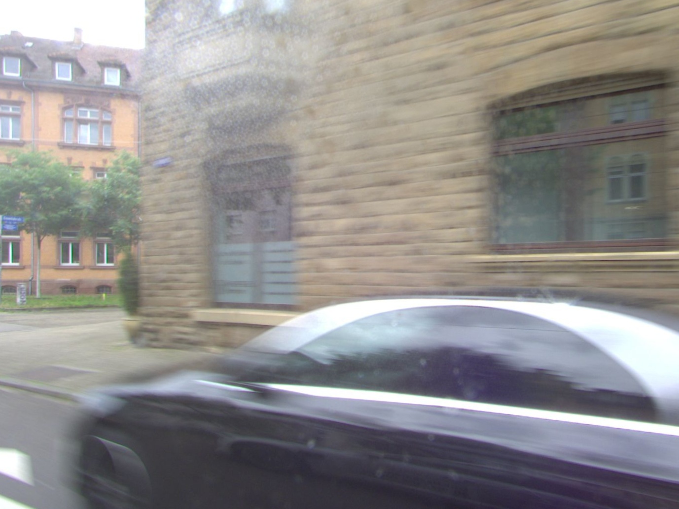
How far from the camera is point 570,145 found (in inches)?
226

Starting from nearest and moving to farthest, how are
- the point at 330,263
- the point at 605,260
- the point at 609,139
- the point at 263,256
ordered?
the point at 605,260 < the point at 609,139 < the point at 330,263 < the point at 263,256

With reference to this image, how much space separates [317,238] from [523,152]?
3199 millimetres

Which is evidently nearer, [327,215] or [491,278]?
[491,278]

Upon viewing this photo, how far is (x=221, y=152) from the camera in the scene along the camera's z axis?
8730 mm

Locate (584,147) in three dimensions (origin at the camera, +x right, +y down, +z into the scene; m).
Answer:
(2.96, -1.25, 5.64)

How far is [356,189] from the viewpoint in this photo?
7.10 metres

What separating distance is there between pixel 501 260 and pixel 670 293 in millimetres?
1835

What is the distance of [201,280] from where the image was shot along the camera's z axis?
8.94 m

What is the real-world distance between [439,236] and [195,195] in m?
4.76

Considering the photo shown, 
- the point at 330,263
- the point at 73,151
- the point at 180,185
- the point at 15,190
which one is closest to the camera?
the point at 330,263

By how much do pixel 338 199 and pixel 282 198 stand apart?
28.3ft

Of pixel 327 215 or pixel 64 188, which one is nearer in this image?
pixel 327 215

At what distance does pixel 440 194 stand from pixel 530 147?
1.27 m

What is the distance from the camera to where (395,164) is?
6749 millimetres

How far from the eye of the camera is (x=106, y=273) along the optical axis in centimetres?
3254

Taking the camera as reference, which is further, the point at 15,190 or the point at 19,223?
the point at 15,190

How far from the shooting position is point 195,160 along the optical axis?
908 centimetres

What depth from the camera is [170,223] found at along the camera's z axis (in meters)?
9.35

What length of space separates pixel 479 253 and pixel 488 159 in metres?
1.23

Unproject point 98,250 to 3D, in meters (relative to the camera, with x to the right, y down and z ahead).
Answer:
(-15.41, -0.24, 32.76)

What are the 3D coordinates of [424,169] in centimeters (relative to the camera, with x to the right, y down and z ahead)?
(116, -110, 649)

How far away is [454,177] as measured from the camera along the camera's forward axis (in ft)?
20.7
